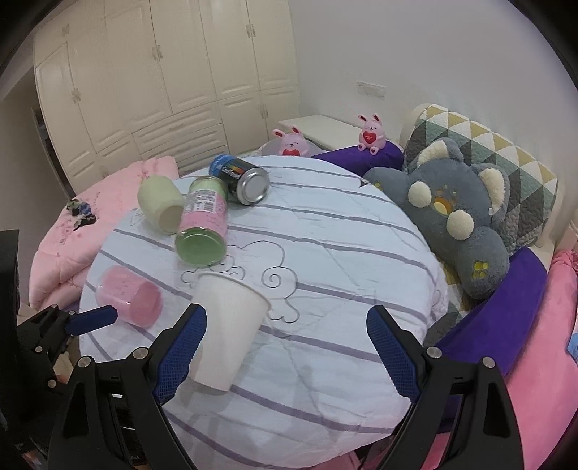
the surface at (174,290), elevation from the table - 0 centimeters
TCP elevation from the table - 8 centimeters
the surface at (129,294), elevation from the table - 5 centimeters
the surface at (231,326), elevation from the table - 5 centimeters
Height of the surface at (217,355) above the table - 4 centimeters
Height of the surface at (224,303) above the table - 6 centimeters
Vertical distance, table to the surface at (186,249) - 3 centimeters
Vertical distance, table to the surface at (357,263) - 0 centimeters
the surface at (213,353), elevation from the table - 5 centimeters
